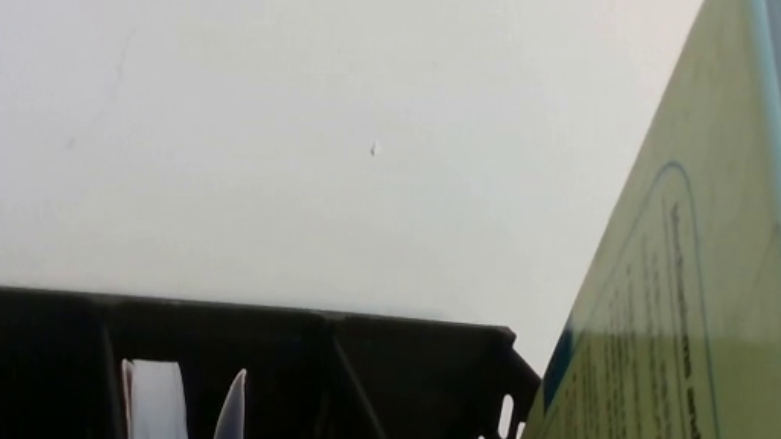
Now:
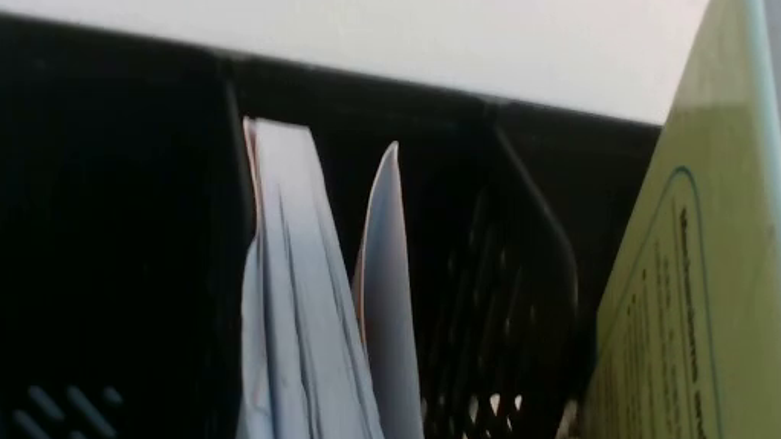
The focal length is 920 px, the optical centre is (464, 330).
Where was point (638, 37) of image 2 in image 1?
[463, 232]
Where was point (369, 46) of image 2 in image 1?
[231, 253]
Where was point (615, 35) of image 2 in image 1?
[444, 232]
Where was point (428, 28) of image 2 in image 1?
[283, 235]
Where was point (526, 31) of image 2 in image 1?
[368, 233]
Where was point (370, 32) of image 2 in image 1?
[232, 242]
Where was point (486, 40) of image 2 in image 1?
[334, 242]
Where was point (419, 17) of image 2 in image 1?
[274, 227]
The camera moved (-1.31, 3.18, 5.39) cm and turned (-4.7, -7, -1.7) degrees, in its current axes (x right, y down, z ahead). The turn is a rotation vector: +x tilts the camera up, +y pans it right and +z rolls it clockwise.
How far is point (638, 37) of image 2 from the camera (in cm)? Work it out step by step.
In image 1: (463, 232)
Lens distortion: small
Corrected for the turn = (463, 232) rotated by (4.7, 7, 1.7) degrees = (581, 155)
Shift in y = 155 − 37 = 118 px
Pixels from centre = 155 − 330 = -175 px
Depth = (focal length × move down − pixels from centre × move ahead) ÷ shift = (920 × 3.18 − (-175) × 5.39) ÷ 118 = (2925.6 − (-943.25)) ÷ 118 = 3868.85 ÷ 118 = 32.8 cm
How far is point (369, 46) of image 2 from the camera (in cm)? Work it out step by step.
In image 1: (231, 253)
Lens distortion: small
Corrected for the turn = (231, 253) rotated by (4.7, 7, 1.7) degrees = (349, 174)
Shift in y = 174 − 46 = 128 px
Pixels from centre = 174 − 330 = -156 px
Depth = (focal length × move down − pixels from centre × move ahead) ÷ shift = (920 × 3.18 − (-156) × 5.39) ÷ 128 = (2925.6 − (-840.84)) ÷ 128 = 3766.44 ÷ 128 = 29.4 cm
